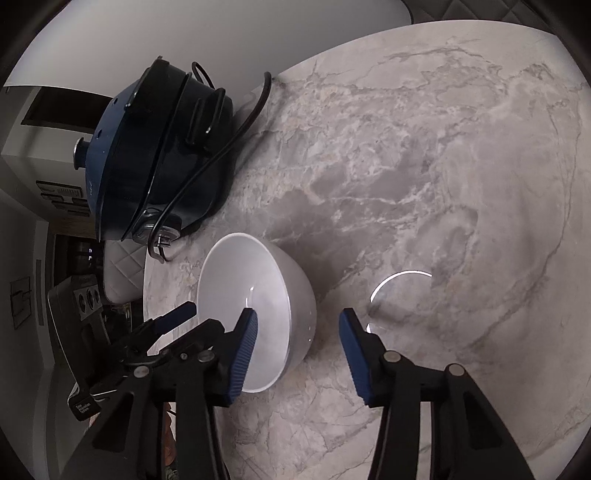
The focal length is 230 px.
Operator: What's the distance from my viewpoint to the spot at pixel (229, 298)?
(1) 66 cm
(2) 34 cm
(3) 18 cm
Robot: 3
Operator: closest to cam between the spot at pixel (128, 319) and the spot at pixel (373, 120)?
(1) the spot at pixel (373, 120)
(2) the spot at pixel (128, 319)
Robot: 1
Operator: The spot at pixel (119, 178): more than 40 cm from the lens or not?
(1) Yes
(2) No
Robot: 2
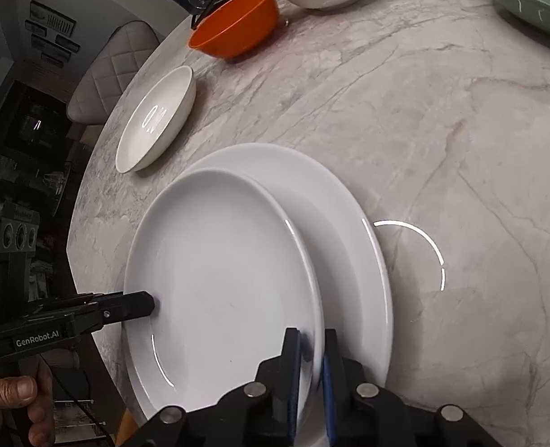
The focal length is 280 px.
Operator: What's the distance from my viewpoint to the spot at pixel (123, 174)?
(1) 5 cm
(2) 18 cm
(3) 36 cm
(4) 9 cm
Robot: 3
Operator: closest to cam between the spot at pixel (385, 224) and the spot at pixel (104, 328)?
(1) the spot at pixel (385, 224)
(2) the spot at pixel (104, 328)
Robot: 1
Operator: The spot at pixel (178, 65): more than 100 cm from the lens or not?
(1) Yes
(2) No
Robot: 2
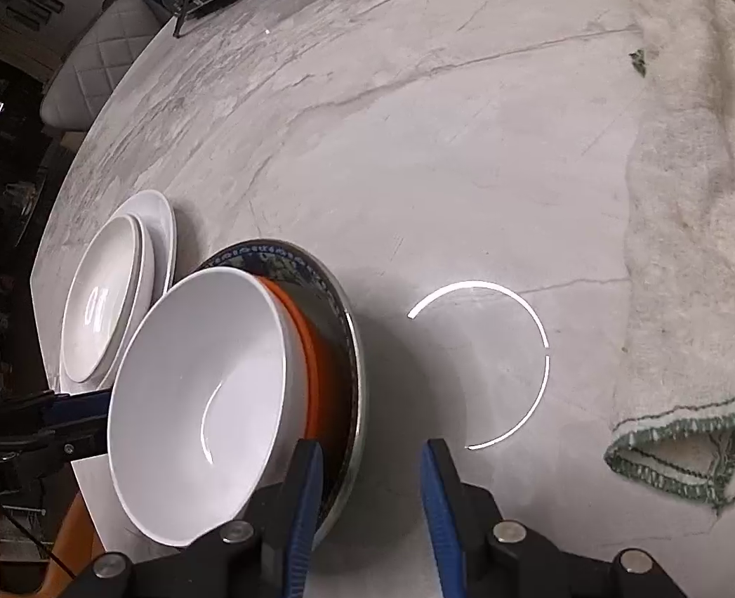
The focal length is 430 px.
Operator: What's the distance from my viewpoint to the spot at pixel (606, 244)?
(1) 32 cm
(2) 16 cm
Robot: 2
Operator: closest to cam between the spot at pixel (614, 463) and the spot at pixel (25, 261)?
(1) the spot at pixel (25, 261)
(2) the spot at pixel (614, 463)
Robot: 2
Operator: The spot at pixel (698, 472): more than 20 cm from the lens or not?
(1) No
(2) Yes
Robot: 1
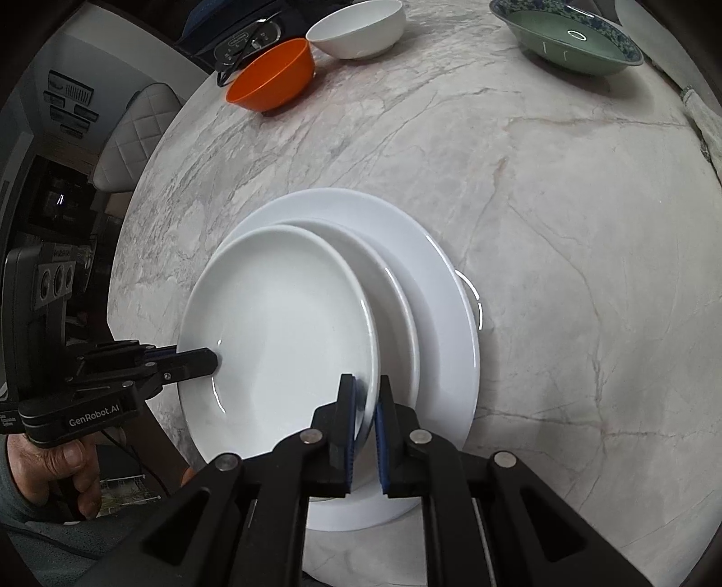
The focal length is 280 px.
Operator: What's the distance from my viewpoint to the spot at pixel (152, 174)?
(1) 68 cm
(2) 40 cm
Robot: 2
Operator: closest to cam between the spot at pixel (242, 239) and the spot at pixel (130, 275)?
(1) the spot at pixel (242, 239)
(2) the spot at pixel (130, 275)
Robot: 1
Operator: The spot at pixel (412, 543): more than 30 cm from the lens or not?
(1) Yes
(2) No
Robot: 2
